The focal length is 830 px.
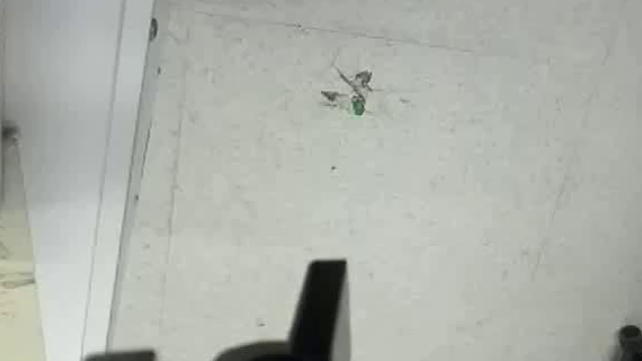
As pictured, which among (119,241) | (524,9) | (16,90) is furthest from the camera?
(524,9)

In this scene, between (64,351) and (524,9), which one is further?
(524,9)

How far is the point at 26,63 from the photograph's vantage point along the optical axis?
288 mm

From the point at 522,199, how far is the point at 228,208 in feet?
1.447

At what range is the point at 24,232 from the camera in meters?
0.316

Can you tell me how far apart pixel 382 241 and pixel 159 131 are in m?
0.362

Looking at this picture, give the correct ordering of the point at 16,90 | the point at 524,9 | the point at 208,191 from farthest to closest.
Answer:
the point at 208,191 > the point at 524,9 > the point at 16,90

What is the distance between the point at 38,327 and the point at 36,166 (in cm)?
6.9

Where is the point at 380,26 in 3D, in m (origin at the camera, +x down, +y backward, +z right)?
(-0.206, -1.109, 0.081)

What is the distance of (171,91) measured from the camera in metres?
1.132

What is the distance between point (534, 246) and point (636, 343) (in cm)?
25.6

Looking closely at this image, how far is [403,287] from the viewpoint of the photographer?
1294 mm

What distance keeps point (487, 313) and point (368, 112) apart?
0.410 m

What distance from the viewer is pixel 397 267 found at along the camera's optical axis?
4.197 feet

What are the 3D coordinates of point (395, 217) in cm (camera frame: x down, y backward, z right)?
(5.5, -123.9, 11.4)

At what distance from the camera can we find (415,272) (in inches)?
50.55

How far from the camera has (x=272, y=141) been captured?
1.173 m

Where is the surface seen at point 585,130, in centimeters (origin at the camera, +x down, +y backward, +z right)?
(-7.6, -120.0, 39.5)

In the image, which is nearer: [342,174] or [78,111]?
[78,111]

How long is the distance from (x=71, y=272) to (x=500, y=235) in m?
1.017

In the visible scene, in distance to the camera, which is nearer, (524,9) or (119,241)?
(119,241)

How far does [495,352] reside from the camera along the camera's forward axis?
4.482 ft

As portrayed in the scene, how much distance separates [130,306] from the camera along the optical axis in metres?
1.271
